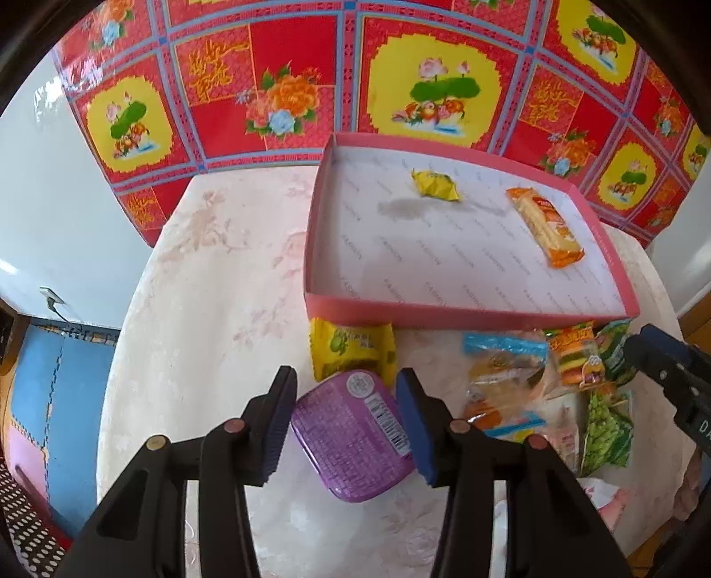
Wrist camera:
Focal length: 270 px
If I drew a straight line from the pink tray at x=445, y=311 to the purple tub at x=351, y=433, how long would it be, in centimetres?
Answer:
7.2 centimetres
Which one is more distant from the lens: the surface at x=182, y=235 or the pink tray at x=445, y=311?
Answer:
the surface at x=182, y=235
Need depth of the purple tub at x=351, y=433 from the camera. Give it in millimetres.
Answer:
109 millimetres
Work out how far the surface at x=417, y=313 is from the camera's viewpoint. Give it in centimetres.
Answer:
13.1 centimetres
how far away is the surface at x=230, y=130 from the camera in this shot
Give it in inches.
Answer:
7.7 inches
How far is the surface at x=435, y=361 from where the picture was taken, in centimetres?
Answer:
14.4 centimetres
